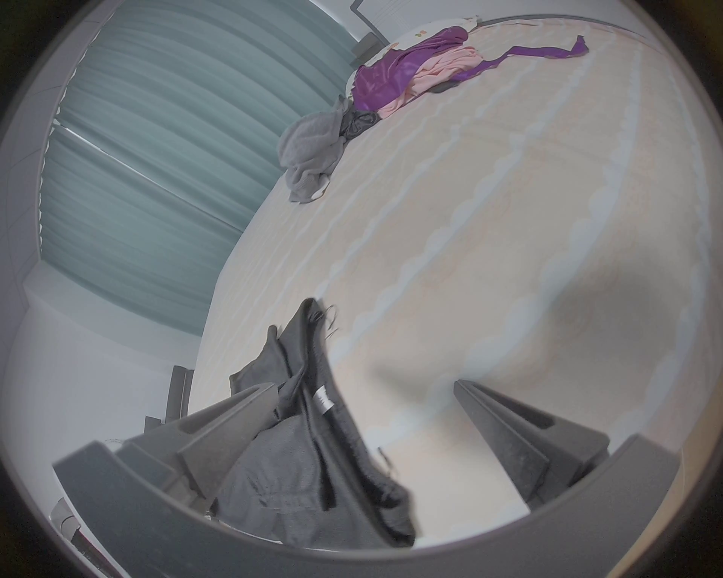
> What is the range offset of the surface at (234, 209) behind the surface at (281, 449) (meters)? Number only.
1.190
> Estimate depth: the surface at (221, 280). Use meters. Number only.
1.015
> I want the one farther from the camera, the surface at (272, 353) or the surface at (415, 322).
surface at (272, 353)
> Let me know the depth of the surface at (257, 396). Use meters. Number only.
0.072
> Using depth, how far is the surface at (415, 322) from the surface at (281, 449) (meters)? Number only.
0.163
